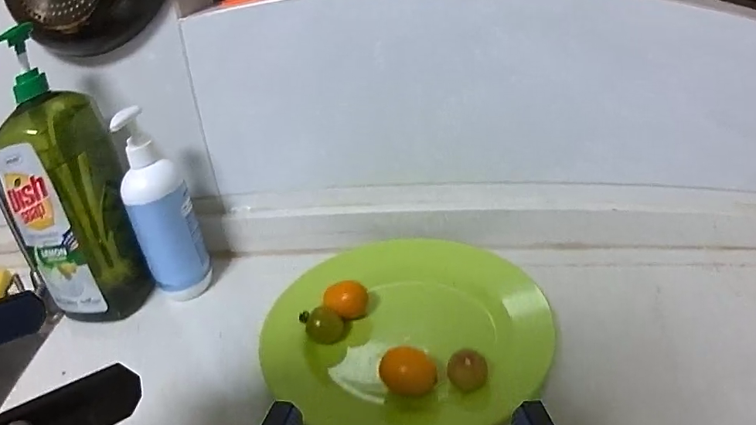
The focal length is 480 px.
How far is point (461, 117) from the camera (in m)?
0.391
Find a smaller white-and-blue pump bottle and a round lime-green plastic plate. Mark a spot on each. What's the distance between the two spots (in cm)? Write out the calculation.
Smaller white-and-blue pump bottle: pixel (165, 223), depth ≈ 36.7 cm
Round lime-green plastic plate: pixel (524, 304), depth ≈ 35.8 cm
Gap across the image ≈ 30.3 cm
Depth gap = 36.7 - 35.8 = 0.9 cm
Total distance = sqrt(gap across the image^2 + depth gap^2) = sqrt(30.3^2 + 0.9^2) = 30.3 cm
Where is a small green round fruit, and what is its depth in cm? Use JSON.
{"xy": [325, 325], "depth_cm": 34.6}
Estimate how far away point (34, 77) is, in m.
0.285
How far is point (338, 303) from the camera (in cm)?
36.2
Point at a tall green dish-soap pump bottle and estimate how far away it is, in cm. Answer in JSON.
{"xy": [72, 208], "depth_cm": 32.5}
